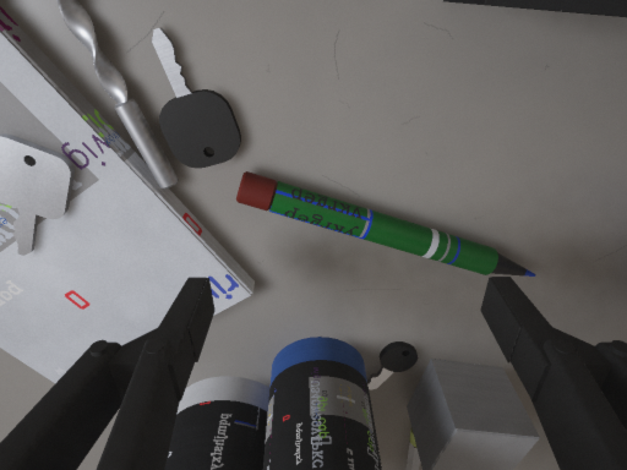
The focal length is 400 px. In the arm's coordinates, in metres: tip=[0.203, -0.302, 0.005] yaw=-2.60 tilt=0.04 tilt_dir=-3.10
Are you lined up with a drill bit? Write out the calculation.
Drill bit: at (119, 94)
Going straight down, the gripper lands at: (339, 238)
Offset right in the image ≈ -0.076 m
Offset up in the image ≈ 0.063 m
Image right, in the arm's axes = (cos(yaw), sin(yaw)) = (cos(-2.60), sin(-2.60)) = (-0.857, -0.516)
Image up, in the arm's axes = (-sin(yaw), cos(yaw)) = (0.516, -0.857)
Move = offset right × image right + offset up × image up = -0.076 × (-0.857, -0.516) + 0.063 × (0.516, -0.857) = (0.098, -0.015) m
Goal = tip + move = (0.203, -0.302) + (0.098, -0.015) = (0.301, -0.317) m
Length of the move = √(0.098² + (-0.015)²) = 0.099 m
Lined up (within 0.02 m)? 0.099 ≥ 0.02, so no
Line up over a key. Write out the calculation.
Key: at (195, 115)
Going straight down, the gripper lands at: (339, 238)
Offset right in the image ≈ -0.052 m
Offset up in the image ≈ 0.055 m
Image right, in the arm's axes = (cos(yaw), sin(yaw)) = (cos(-2.60), sin(-2.60)) = (-0.857, -0.516)
Image up, in the arm's axes = (-sin(yaw), cos(yaw)) = (0.516, -0.857)
Move = offset right × image right + offset up × image up = -0.052 × (-0.857, -0.516) + 0.055 × (0.516, -0.857) = (0.073, -0.020) m
Goal = tip + move = (0.203, -0.302) + (0.073, -0.020) = (0.276, -0.322) m
Length of the move = √(0.073² + (-0.020)²) = 0.076 m
Lined up before moving (within 0.02 m)? 0.076 ≥ 0.02, so no
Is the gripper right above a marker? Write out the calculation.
Marker: at (372, 225)
Going straight down, the gripper lands at: (339, 238)
Offset right in the image ≈ 0.012 m
Offset up in the image ≈ 0.014 m
Image right, in the arm's axes = (cos(yaw), sin(yaw)) = (cos(-2.60), sin(-2.60)) = (-0.857, -0.516)
Image up, in the arm's axes = (-sin(yaw), cos(yaw)) = (0.516, -0.857)
Move = offset right × image right + offset up × image up = 0.012 × (-0.857, -0.516) + 0.014 × (0.516, -0.857) = (-0.003, -0.018) m
Goal = tip + move = (0.203, -0.302) + (-0.003, -0.018) = (0.200, -0.320) m
Length of the move = √((-0.003)² + (-0.018)²) = 0.018 m
Lined up (within 0.02 m)? 0.018 < 0.02, so yes
